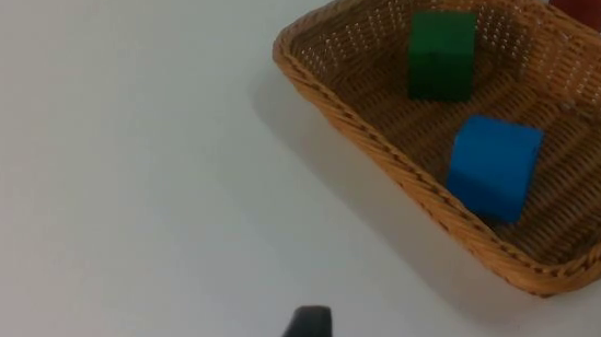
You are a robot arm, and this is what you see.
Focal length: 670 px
Query: How wide is the green cube at [441, 39], for grasping purposes? Tell me briefly.
Result: Around 48 millimeters across.
Query: What's the real length of the green cube at [441, 39], longest dimension? Tell me briefly.
Result: Approximately 68 millimeters.
Query: Estimate, in the real 3D scene, the distance from the green cube at [441, 39] to the blue cube at [495, 151]. Tell me briefly.
Result: 124 millimeters or so.
Query: Depth check: which is nearer the camera, the green cube at [441, 39] or the blue cube at [495, 151]? Answer in a sentence.
Result: That's the blue cube.
